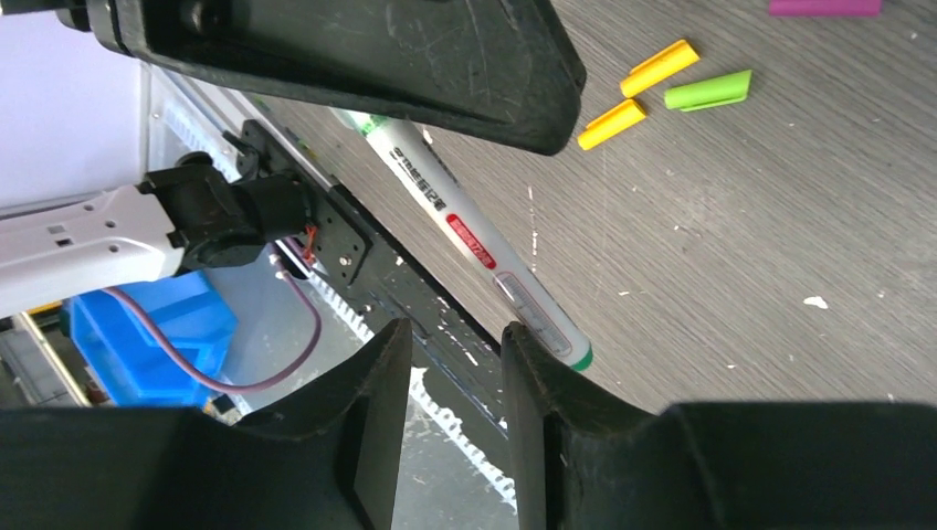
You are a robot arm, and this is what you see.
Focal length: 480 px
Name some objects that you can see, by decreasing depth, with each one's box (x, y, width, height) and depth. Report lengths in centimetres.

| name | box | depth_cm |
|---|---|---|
| blue plastic bin | [69, 273, 167, 133] | 69.2 |
| yellow marker cap | [620, 40, 79, 57] | 25.0 |
| green marker cap | [665, 70, 87, 42] | 24.1 |
| white marker | [339, 112, 253, 259] | 11.1 |

